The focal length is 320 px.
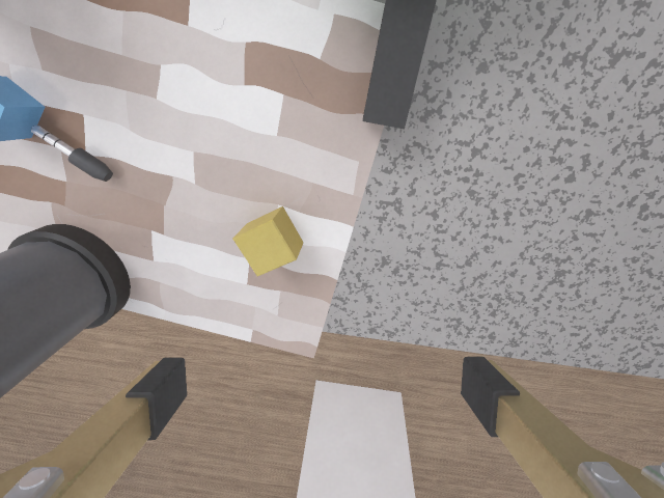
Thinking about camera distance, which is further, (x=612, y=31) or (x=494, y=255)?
(x=494, y=255)

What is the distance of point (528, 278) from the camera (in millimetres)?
241

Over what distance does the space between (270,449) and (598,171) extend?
2030 millimetres

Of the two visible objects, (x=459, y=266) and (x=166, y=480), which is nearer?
(x=459, y=266)

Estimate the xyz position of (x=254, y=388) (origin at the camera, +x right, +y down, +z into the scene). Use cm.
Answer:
(-38.5, 69.4, 160.1)

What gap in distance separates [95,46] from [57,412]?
7.794 ft

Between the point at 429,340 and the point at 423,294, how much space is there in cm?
4.7

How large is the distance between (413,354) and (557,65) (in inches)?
54.70

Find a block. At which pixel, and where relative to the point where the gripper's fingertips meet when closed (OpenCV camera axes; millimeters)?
[397,60], offset (36, -143, 45)

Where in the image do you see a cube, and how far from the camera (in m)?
(269, 242), 0.211 m

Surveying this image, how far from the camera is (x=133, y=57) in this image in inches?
7.94

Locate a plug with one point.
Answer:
(77, 156)

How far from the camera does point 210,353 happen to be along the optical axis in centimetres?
153.0

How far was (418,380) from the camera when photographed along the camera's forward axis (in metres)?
1.489

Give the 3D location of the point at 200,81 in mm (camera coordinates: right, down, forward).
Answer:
(-83, -106, 204)

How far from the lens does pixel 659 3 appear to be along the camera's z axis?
0.170m

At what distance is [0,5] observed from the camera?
0.196 metres

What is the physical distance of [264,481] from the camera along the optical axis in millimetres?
1916

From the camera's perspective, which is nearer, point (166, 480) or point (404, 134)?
point (404, 134)

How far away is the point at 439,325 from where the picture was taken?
0.265m
